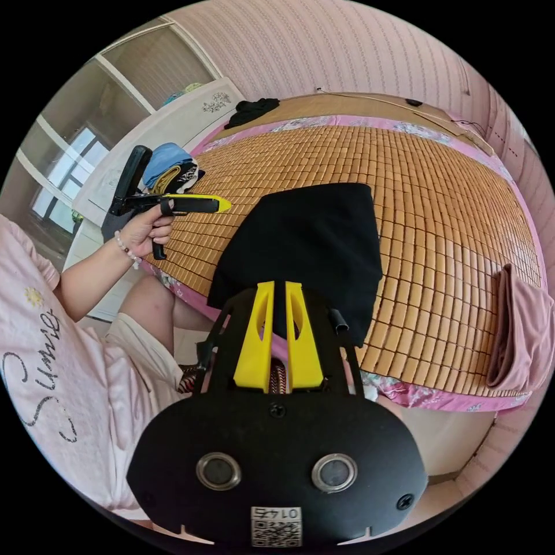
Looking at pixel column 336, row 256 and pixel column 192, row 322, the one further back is pixel column 192, row 322.
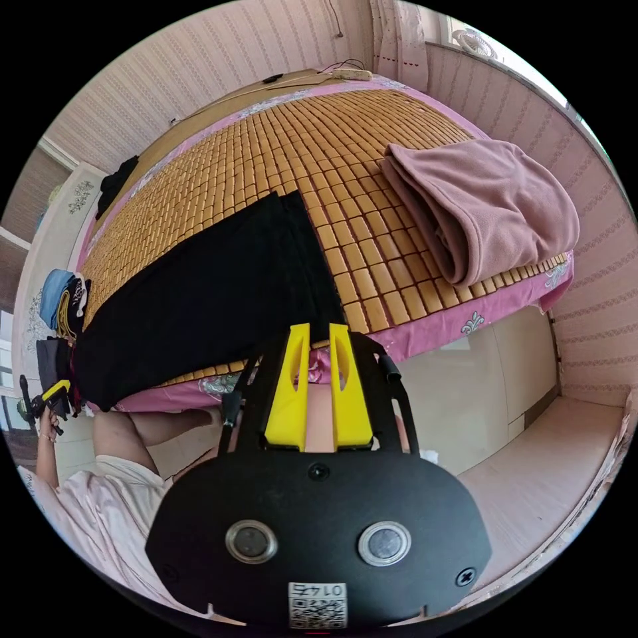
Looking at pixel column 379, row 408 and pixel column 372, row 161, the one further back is pixel column 372, row 161.
